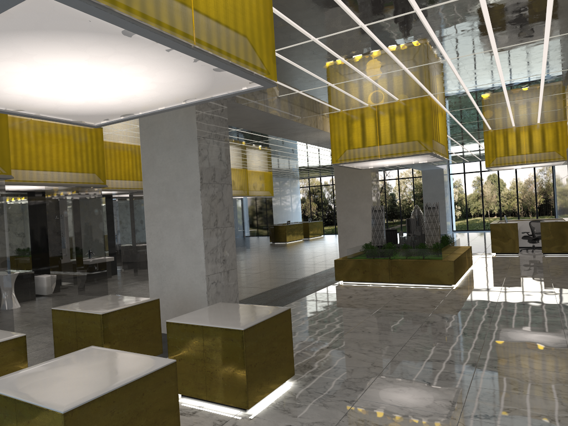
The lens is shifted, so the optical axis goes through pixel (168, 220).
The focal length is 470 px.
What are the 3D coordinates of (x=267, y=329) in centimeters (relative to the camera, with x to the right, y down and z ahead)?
(138, 155, 669)

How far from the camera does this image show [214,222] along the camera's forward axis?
10.5 metres

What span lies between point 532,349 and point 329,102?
874 cm

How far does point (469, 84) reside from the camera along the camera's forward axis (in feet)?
43.4

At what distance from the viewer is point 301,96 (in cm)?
1351

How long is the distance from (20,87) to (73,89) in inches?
22.2

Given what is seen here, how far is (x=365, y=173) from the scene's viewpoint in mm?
21229

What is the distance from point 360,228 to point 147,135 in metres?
14.1

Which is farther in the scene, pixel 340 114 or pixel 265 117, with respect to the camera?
pixel 340 114

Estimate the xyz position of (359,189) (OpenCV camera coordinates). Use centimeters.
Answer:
(861, -139, 2142)

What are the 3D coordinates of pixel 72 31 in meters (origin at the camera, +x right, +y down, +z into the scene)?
(-0.75, -1.47, 3.69)

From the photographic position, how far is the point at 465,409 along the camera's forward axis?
6034mm

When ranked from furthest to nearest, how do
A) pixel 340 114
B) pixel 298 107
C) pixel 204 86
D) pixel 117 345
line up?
pixel 340 114 → pixel 298 107 → pixel 117 345 → pixel 204 86

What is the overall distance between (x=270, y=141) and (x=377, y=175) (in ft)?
17.1

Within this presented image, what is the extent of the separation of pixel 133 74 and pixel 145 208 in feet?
20.8

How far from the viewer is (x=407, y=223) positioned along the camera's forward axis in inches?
727

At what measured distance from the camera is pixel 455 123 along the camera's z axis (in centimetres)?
1979

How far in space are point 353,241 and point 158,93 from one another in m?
18.3

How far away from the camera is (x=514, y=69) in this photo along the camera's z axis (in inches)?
473

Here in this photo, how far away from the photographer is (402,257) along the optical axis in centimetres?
1566

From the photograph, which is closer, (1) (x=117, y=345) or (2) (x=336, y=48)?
(1) (x=117, y=345)

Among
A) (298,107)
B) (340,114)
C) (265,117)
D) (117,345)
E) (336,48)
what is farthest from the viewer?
(340,114)
